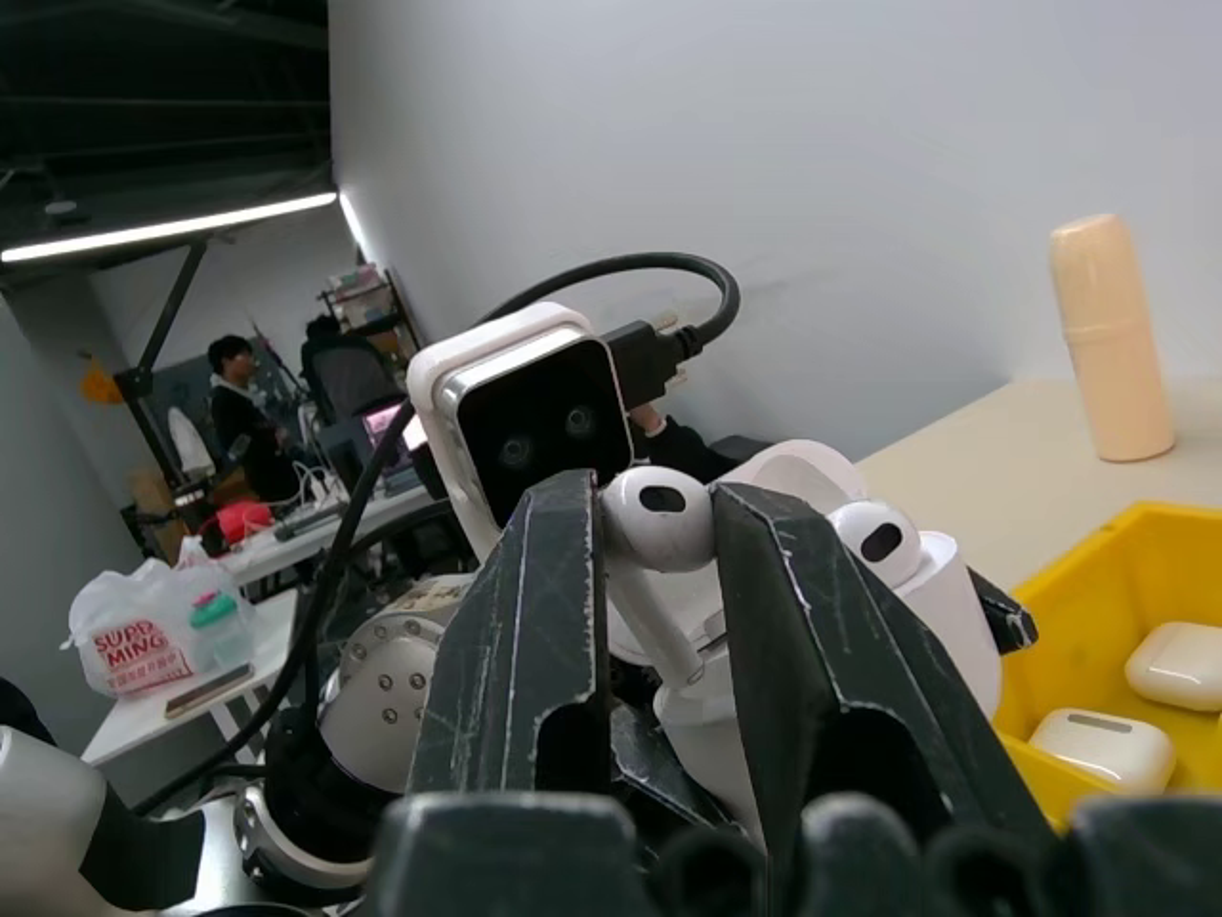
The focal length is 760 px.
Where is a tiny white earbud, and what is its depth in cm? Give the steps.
Position in the image: (655, 507)
Opposite edges: (657, 467), (657, 570)
Span in the image = 570 − 467 = 103 px
Physical span ≈ 1.4 cm
Depth = focal length × physical span ÷ span in the image = 760 × 1.4 ÷ 103 = 10.3 cm
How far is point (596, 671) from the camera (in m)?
0.06
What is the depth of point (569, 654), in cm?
6.2
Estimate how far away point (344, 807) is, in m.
0.26
